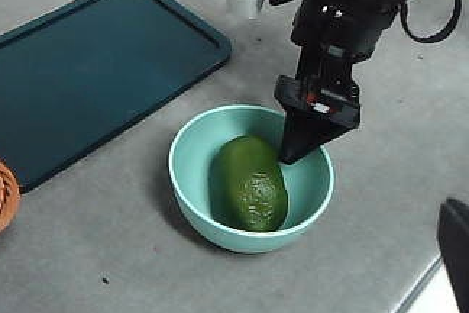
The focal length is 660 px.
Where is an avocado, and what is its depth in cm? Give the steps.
Position in the image: (251, 178)
Opposite edges: (220, 191), (281, 177)
Size in pixels = sqrt((281 - 220)^2 + (191 - 177)^2) = 63 px
Physical size ≈ 4.7 cm
Depth = focal length * physical size / size in pixels = 660 * 4.7 / 63 = 49.2 cm
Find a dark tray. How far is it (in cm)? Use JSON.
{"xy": [44, 92], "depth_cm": 58.7}
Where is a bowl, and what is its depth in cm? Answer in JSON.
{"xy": [209, 131], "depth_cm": 52.1}
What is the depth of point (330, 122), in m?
0.486
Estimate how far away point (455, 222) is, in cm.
11.4
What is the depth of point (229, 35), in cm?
67.5
